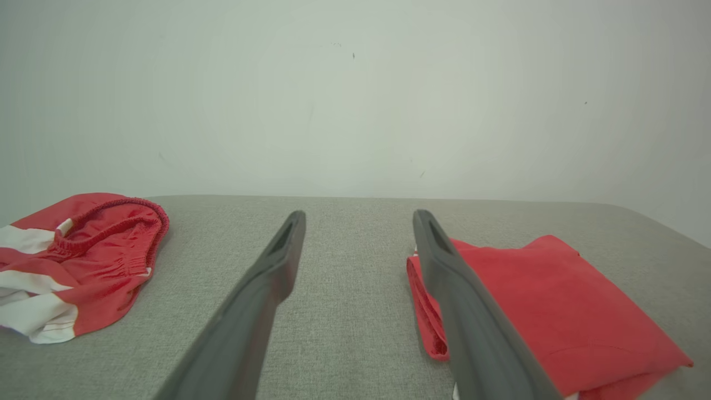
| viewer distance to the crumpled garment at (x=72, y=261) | 10.2 in. |
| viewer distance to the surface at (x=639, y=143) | 26.7 in. |
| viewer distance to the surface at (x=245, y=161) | 23.5 in. |
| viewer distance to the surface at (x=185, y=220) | 15.0 in. |
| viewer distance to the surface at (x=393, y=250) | 13.2 in. |
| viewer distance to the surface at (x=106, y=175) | 22.8 in. |
